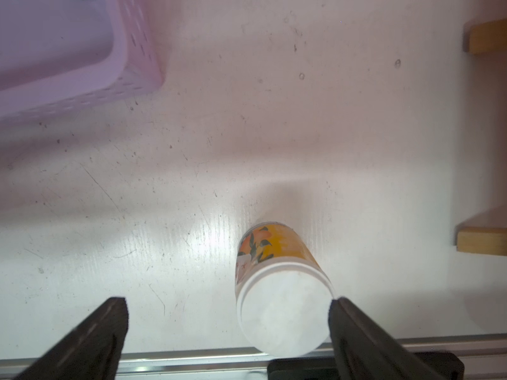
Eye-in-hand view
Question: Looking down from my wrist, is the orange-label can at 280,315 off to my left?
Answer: nope

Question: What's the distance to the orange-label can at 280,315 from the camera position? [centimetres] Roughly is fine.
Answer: 14 centimetres

